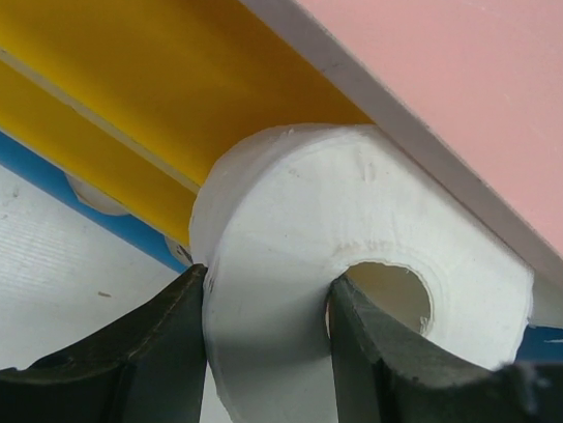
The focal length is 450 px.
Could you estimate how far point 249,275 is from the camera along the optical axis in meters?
0.124

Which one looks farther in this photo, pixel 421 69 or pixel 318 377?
pixel 318 377

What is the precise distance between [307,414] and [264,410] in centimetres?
1.4

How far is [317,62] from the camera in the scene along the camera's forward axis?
108 millimetres

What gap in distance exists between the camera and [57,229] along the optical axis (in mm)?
432

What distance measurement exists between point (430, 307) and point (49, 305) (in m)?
0.392

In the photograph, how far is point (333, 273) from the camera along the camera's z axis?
0.422 feet

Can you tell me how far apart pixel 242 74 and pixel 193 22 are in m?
0.034

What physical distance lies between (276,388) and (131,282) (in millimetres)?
358

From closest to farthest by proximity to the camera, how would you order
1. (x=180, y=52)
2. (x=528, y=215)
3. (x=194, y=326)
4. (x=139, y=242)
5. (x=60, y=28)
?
(x=194, y=326)
(x=528, y=215)
(x=60, y=28)
(x=180, y=52)
(x=139, y=242)

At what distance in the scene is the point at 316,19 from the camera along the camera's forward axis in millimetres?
98

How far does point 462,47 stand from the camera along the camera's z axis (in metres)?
0.119

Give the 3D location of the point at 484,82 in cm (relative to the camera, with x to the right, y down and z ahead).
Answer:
(5.5, -3.5, 12.2)

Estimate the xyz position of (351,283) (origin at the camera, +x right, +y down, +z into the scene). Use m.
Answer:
(0.019, 0.020, 0.123)

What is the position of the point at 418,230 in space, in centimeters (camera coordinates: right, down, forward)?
(4.0, 0.6, 13.0)

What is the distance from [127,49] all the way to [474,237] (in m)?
0.170

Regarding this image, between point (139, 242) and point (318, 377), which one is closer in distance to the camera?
point (318, 377)

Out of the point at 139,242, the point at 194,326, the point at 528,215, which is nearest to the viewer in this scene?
the point at 194,326

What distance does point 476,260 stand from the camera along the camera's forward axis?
13.7cm

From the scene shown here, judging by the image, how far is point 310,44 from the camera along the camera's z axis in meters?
0.104

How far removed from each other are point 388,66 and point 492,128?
3.7 cm

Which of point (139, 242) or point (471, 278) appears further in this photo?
point (139, 242)

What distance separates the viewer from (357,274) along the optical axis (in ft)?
0.480
